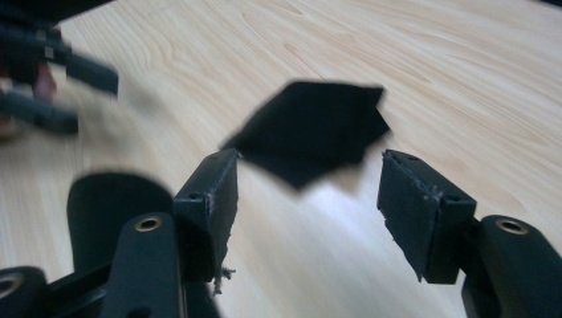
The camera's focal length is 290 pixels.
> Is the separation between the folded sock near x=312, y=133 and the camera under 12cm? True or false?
false
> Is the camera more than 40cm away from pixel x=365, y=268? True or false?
false
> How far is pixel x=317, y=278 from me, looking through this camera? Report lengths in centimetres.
Somewhere near 17.9cm.
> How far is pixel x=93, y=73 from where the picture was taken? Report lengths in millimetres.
Around 228mm.
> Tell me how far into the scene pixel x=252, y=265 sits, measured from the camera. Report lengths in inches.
Pixel x=252, y=265 sits about 7.4in away.
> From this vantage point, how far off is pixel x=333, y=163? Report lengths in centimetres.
Maybe 21.5cm.
